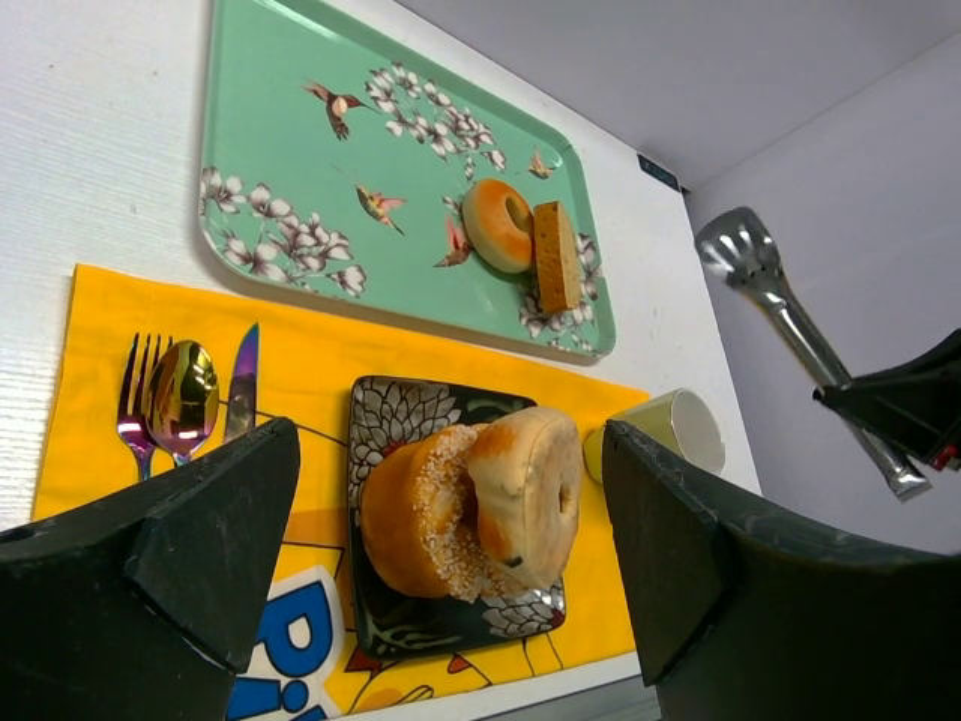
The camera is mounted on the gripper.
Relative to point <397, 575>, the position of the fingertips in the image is higher.
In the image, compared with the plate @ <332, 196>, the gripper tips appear lower.
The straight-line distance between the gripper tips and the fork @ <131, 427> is 26.9 centimetres.
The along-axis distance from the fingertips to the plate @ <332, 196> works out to 34.0 centimetres.
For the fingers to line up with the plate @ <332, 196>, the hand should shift 11.2 centimetres left.
